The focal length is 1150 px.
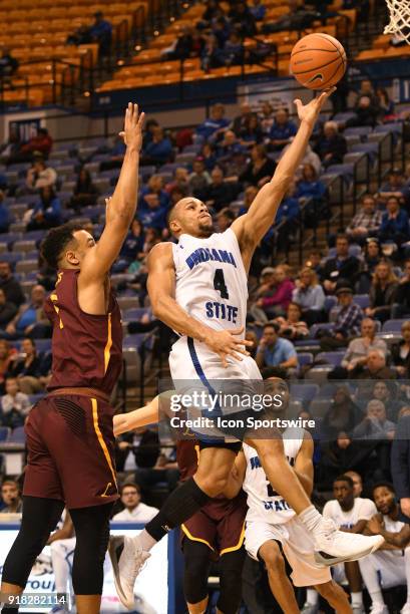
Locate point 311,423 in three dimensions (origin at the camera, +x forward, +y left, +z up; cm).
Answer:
(1063, -98, -108)

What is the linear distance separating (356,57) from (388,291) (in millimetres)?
8847

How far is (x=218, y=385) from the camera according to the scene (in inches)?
257

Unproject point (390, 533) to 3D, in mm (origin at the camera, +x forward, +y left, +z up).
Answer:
(10359, -1671, -2037)

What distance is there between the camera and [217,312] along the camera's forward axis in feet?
22.1

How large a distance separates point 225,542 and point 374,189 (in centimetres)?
1050

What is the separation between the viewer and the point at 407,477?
35.1 feet

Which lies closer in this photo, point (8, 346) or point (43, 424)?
point (43, 424)

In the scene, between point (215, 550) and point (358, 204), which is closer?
point (215, 550)

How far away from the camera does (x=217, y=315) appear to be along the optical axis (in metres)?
6.72

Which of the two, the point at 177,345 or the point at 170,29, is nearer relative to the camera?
the point at 177,345

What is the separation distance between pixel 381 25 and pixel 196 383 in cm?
1655

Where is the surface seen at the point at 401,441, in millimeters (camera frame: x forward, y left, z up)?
(10742, -1836, -1260)

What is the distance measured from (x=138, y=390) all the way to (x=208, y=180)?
4.41 m

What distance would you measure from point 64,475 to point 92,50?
2087 cm

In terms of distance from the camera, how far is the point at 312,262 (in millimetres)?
15508

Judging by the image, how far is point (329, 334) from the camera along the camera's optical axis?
1371 cm

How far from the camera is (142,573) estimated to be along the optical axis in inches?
392

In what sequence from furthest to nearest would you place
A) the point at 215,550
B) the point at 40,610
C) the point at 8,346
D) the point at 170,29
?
1. the point at 170,29
2. the point at 8,346
3. the point at 40,610
4. the point at 215,550

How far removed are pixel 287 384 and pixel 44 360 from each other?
5363 millimetres

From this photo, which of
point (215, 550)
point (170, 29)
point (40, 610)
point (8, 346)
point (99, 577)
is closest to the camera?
point (99, 577)

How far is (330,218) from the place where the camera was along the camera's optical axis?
1736 cm

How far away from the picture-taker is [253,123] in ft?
63.1
